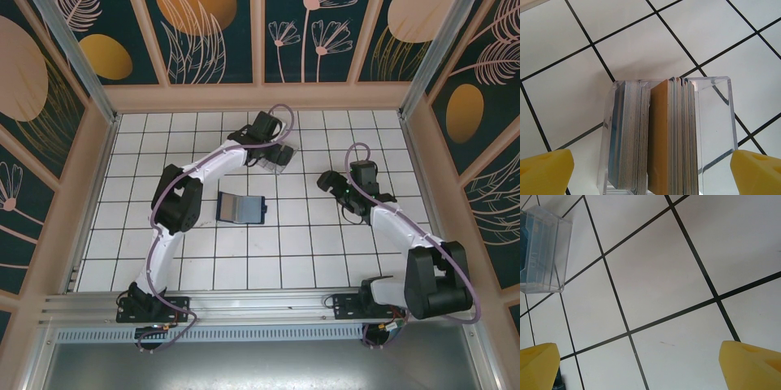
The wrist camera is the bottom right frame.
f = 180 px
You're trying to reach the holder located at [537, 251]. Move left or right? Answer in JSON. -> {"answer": "left"}
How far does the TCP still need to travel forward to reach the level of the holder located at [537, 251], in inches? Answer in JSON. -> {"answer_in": 5.9}
